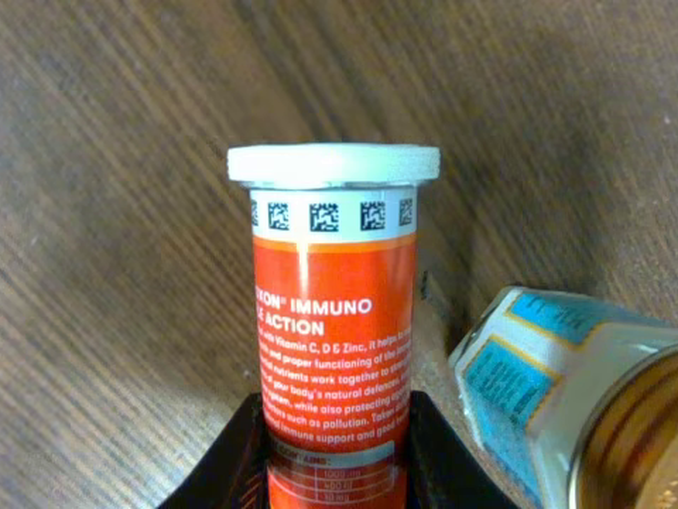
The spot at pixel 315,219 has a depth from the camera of 0.07 m.
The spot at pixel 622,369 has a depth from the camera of 0.07 m.
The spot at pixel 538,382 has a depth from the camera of 0.08 m.
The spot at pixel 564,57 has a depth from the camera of 0.10 m.
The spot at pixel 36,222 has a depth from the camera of 0.08 m.
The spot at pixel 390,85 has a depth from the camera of 0.09 m.
